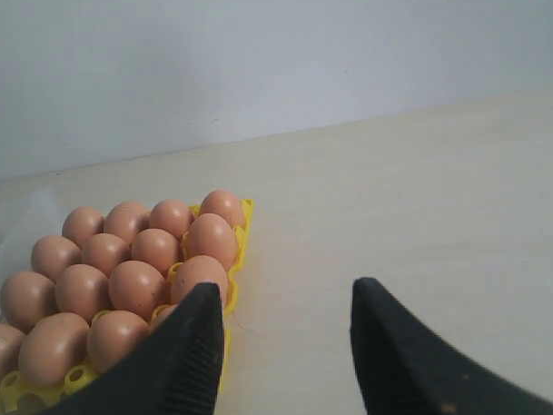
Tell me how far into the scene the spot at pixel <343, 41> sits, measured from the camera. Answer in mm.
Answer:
About 623 millimetres.
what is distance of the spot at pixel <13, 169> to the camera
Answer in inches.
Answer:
About 29.3 inches.
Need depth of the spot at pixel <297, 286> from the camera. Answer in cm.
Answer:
About 40.9 centimetres.
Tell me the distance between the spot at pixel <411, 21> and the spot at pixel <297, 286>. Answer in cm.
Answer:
About 41.7 centimetres.
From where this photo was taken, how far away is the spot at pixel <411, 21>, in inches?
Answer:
About 23.9 inches.
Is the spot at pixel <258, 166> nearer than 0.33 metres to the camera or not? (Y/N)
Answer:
N.
